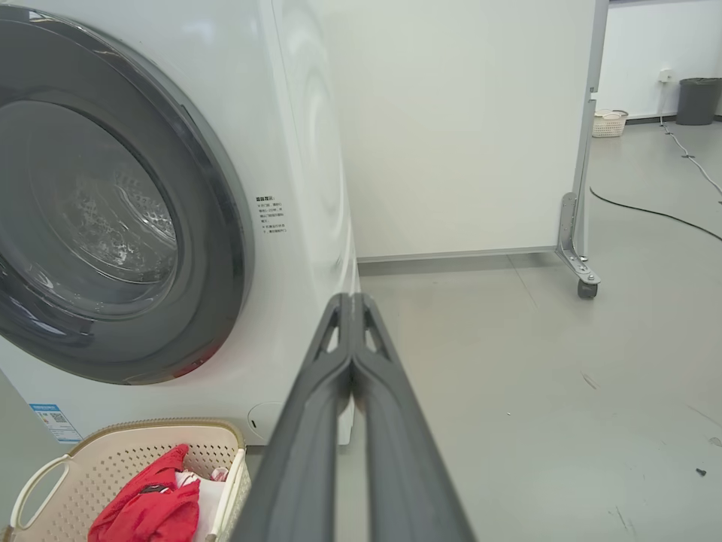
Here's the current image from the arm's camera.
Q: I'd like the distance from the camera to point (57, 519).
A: Approximately 18.0 in.
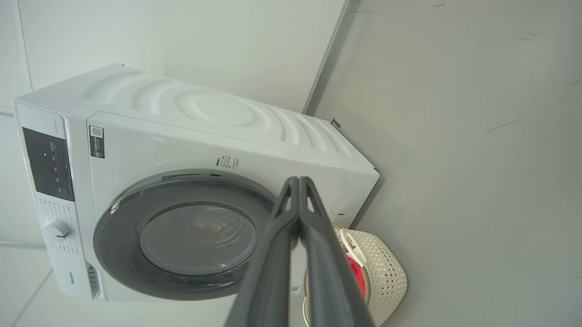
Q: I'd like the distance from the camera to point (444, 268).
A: Approximately 17.9 in.
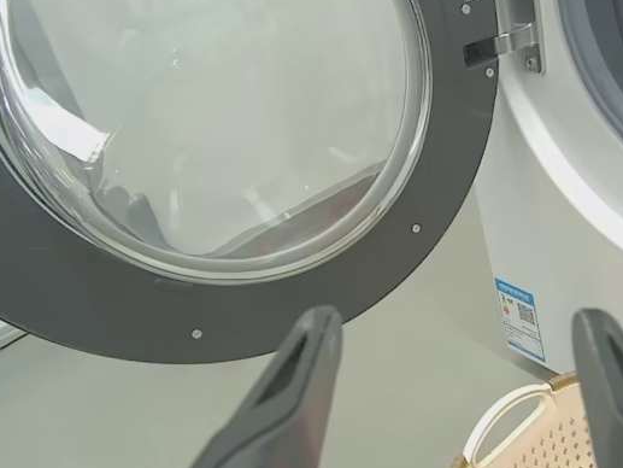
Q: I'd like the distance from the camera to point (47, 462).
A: Approximately 38.5 in.
